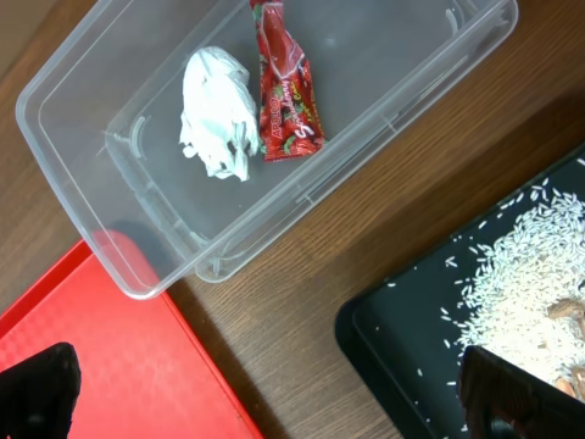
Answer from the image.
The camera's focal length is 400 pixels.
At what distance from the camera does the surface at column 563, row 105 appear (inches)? 11.3
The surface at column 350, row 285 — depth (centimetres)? 32.1
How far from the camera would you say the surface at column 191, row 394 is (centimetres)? 35.1
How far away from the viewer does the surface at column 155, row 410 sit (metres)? 0.360
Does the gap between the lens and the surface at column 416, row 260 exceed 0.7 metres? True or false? False
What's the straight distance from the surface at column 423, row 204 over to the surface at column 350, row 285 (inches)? 3.4
